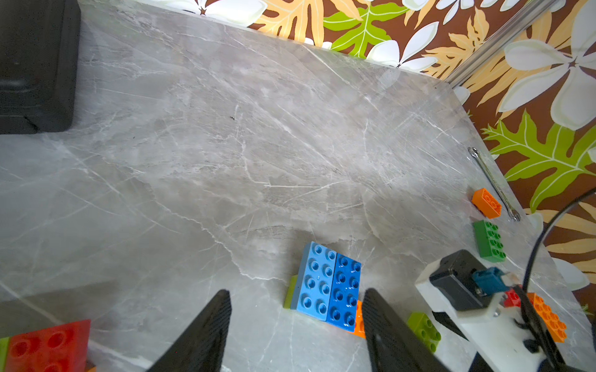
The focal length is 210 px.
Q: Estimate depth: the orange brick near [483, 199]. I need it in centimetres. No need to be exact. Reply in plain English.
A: Close to 41cm.
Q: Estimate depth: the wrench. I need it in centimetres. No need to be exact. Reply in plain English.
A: Close to 46cm.
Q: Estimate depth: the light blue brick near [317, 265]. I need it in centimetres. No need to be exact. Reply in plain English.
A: Close to 21cm.
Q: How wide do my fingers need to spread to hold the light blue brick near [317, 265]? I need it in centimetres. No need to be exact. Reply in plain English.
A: Around 4cm, I'd say.
